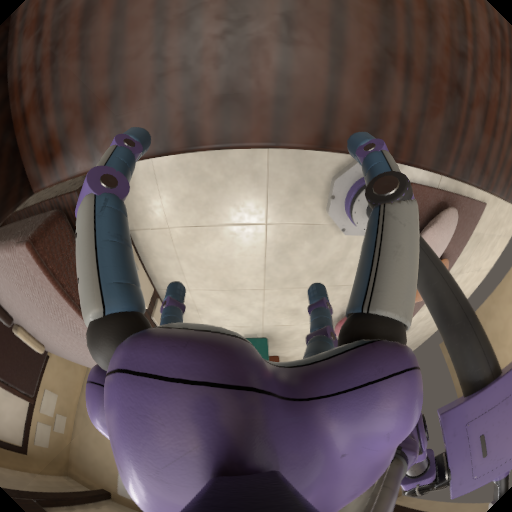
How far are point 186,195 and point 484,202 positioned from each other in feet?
7.99

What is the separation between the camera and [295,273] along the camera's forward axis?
1.50m

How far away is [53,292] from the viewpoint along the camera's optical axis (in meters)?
0.67

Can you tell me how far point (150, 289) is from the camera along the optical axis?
1.44 metres

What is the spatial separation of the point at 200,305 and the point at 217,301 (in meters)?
0.17

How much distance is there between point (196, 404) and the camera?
0.02m

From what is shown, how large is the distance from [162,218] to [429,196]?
5.749 feet

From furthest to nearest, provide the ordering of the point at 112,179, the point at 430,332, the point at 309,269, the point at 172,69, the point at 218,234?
the point at 430,332, the point at 309,269, the point at 218,234, the point at 172,69, the point at 112,179

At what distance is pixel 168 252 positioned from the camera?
4.369 ft

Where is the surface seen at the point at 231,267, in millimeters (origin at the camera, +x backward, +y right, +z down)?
(-1439, -171, 80)

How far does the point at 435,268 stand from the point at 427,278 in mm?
49

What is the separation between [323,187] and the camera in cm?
105.1

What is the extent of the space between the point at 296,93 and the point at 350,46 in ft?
0.26

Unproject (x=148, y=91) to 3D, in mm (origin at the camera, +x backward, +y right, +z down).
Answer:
(-132, -100, -154)

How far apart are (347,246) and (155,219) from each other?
126.7 cm

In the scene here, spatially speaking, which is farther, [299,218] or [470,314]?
[299,218]

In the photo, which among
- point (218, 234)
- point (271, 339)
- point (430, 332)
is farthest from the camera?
point (430, 332)

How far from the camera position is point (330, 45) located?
108mm

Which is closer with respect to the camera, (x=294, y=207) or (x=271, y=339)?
(x=294, y=207)

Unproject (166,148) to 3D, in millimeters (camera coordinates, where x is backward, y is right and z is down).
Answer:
(-174, -89, -107)

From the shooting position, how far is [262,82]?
0.451ft

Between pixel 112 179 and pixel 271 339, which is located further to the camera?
pixel 271 339

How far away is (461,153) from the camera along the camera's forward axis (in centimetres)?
15.7
